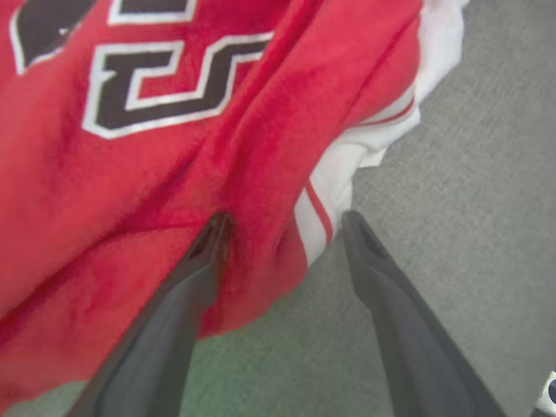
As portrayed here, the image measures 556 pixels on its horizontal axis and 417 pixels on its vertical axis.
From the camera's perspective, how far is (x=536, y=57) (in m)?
0.13

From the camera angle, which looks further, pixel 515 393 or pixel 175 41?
pixel 515 393

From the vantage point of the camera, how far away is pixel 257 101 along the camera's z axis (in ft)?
0.28

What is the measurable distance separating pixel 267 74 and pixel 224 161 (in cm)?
3.1

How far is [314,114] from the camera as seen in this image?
3.09 inches

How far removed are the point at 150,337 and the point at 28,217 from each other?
4.5 cm

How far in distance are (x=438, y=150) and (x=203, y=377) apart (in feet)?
0.42

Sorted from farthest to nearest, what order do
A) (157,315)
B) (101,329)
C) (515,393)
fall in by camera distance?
(515,393), (101,329), (157,315)

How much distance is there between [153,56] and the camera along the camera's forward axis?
78 mm

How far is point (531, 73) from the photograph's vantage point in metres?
0.12

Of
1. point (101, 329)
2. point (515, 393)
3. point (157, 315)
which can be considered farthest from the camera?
point (515, 393)

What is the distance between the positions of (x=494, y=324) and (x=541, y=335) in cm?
2.7

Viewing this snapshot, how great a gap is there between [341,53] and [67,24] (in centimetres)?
9.8

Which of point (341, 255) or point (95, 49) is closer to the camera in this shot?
point (95, 49)

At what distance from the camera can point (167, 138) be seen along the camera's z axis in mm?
86

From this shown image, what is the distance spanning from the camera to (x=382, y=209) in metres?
0.11

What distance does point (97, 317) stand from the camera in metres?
0.09

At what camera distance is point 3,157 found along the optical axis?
0.225 ft

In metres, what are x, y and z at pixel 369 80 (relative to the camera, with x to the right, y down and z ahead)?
(0.026, -0.037, 0.078)

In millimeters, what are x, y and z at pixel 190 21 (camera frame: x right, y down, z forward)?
(-25, -53, 79)

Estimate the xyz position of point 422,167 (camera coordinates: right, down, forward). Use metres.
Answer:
(0.060, -0.017, 0.115)

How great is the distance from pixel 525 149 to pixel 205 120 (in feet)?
0.46

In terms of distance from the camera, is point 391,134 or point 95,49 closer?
point 95,49
